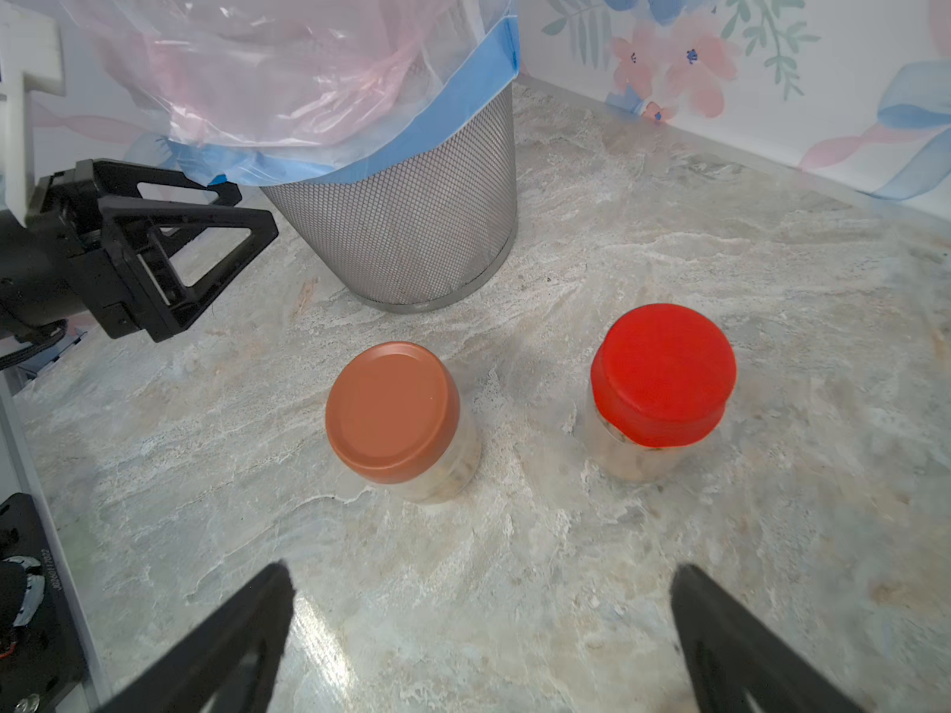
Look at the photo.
How distant is the brown-lidded jar from the gripper fingertips?
Answer: 16.0 cm.
